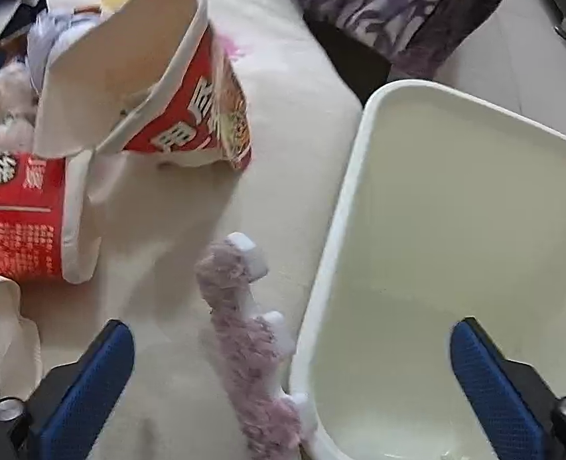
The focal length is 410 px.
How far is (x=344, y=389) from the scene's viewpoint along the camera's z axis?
31.2cm

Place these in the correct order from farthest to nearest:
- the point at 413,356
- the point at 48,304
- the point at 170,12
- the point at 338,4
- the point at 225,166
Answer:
the point at 338,4 > the point at 413,356 > the point at 225,166 > the point at 48,304 > the point at 170,12

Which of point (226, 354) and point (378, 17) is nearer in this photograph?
point (226, 354)

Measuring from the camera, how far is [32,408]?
0.227 feet

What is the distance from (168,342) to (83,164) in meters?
0.074

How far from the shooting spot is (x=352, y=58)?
514 mm

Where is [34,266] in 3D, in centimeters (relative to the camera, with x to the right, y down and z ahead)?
(-8.9, 1.4, 12.7)

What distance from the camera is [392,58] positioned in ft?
1.308

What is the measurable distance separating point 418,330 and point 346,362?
79 mm

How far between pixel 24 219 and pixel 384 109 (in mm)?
192

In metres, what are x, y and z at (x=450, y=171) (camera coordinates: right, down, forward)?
(0.114, -0.039, 0.263)

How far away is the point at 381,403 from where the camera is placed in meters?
0.316

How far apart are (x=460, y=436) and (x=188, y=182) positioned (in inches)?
12.43

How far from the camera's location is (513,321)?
336mm

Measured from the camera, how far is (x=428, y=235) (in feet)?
1.036

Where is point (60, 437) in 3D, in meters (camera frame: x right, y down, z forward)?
(-0.045, 0.042, 0.066)

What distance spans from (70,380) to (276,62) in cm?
22.3

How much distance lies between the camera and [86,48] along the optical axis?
0.125m

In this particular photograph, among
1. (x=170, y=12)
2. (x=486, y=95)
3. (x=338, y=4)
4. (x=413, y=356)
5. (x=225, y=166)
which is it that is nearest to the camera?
(x=170, y=12)

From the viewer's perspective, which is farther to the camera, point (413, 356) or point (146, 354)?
point (413, 356)

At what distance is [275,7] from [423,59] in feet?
0.681

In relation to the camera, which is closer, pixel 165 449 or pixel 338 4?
pixel 165 449

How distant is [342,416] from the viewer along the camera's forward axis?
0.300m
